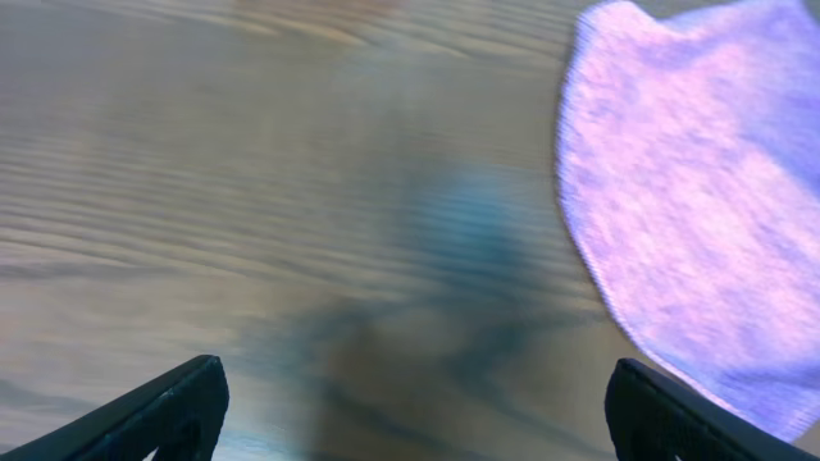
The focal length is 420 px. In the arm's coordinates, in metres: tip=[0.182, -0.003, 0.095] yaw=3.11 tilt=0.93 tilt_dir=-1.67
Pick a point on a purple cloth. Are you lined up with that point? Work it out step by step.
Purple cloth: at (689, 127)
Spot straight below the gripper: (386, 411)
Gap right in the picture ≈ 0.202 m
Gap up in the picture ≈ 0.182 m
Picture right, in the arm's axes = (cos(yaw), sin(yaw)) = (cos(3.11), sin(3.11)) = (-1.000, 0.032)
Picture up, in the arm's axes = (-sin(yaw), cos(yaw)) = (-0.032, -1.000)
Move = gap right · picture right + gap up · picture up = 0.202 · (-1.000, 0.032) + 0.182 · (-0.032, -1.000) = (-0.208, -0.176) m
Goal = tip + move = (0.182, -0.003) + (-0.208, -0.176) = (-0.026, -0.179) m
Distance to move = √((-0.208)² + (-0.176)²) = 0.272 m
Lined up (within 0.02 m)? 0.272 ≥ 0.02, so no
